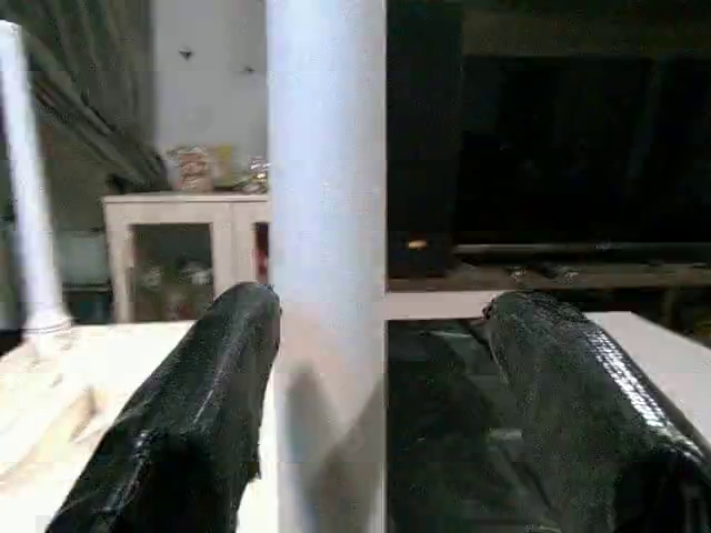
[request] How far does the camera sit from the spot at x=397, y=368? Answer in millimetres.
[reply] 519
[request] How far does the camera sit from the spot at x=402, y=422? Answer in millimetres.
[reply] 407
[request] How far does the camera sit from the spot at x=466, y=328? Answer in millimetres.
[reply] 652
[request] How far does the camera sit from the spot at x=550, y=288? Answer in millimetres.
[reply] 1268
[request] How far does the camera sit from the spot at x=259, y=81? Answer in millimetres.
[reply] 1874
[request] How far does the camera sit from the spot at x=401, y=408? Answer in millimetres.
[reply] 431
